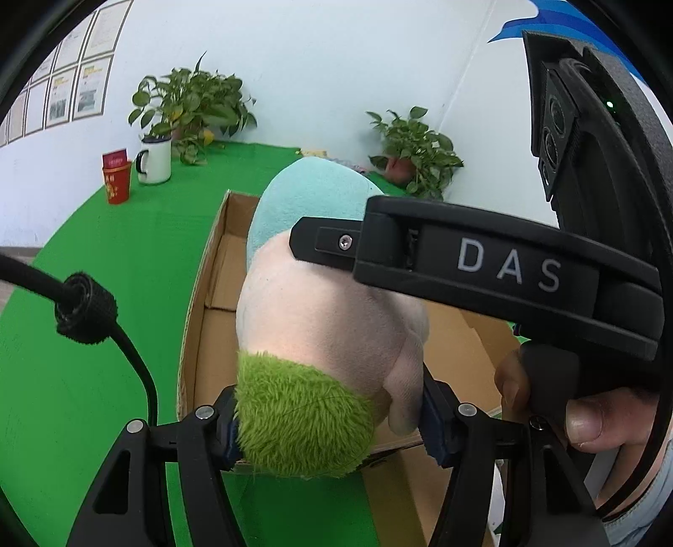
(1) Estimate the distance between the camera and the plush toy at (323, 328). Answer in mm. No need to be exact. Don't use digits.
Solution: eighty-three millimetres
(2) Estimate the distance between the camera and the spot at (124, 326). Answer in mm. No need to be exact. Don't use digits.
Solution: two hundred four millimetres
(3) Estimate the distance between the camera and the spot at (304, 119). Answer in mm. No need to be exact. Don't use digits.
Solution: nine hundred twenty-eight millimetres
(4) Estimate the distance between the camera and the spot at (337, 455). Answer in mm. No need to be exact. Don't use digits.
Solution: seventy-four millimetres
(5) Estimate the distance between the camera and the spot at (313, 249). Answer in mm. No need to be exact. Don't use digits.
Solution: eighty-six millimetres
